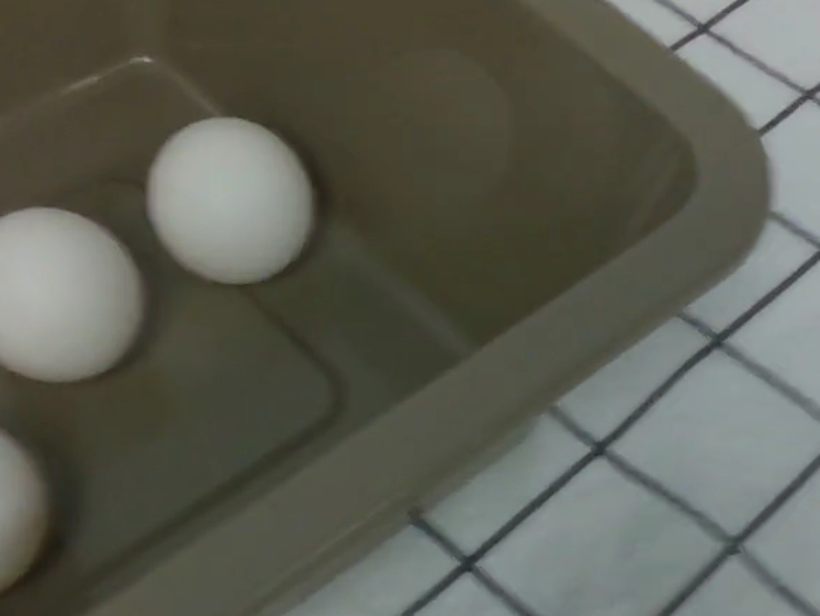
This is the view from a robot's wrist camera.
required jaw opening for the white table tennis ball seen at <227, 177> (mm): 39
